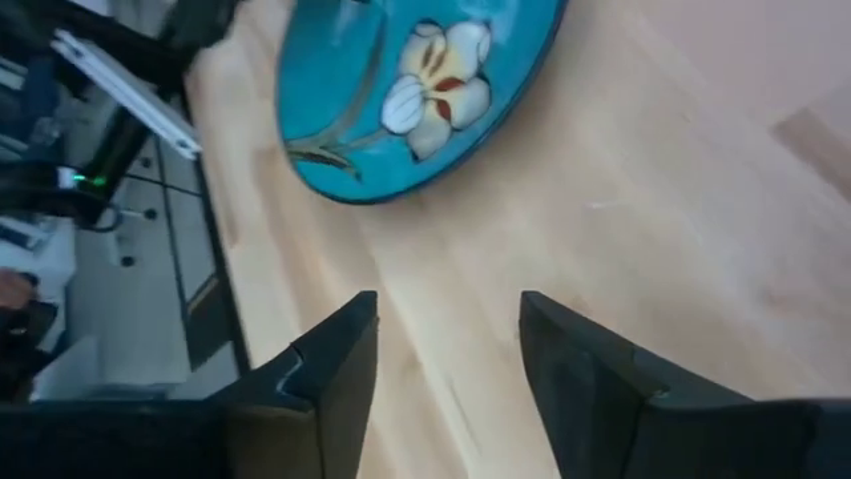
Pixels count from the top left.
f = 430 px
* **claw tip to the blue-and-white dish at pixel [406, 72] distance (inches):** 7.4
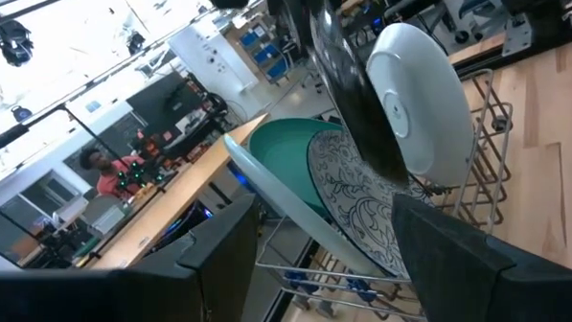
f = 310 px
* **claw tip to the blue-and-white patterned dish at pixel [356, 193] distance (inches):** 10.0
